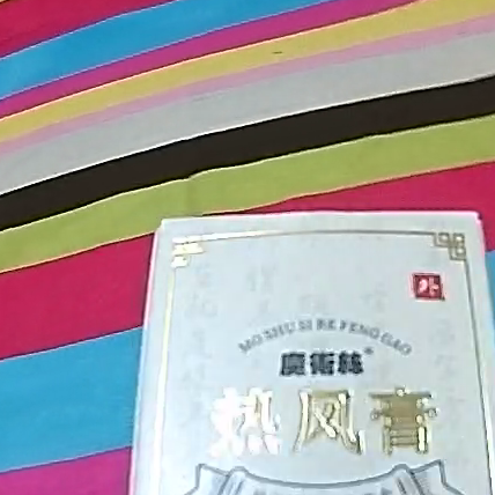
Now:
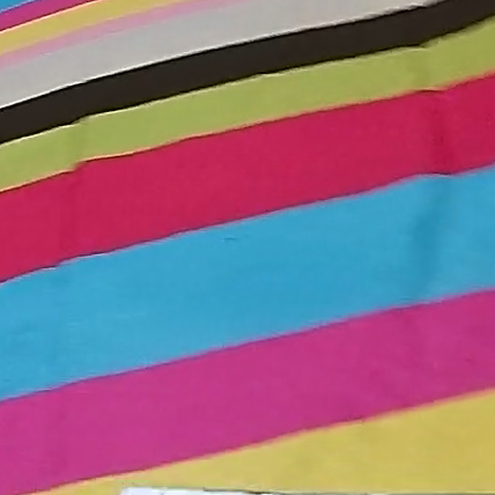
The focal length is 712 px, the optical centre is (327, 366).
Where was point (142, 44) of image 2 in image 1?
[250, 102]
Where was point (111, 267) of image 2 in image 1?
hidden
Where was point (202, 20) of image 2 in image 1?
[308, 79]
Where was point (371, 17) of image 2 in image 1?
[476, 80]
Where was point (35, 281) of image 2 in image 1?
hidden
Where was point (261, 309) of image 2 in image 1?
hidden
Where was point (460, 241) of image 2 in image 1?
out of view
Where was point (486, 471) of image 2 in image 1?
out of view
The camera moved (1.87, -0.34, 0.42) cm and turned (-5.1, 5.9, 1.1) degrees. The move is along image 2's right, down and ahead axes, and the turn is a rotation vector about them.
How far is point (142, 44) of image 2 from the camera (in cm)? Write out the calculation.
Same point in image 1: (250, 102)
Lens distortion: too large to triangulate
Estimated depth ≈ 39.4 cm
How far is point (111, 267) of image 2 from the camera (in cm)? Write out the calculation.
Same point in image 1: hidden, so can't triangulate
Estimated depth ≈ 28.6 cm
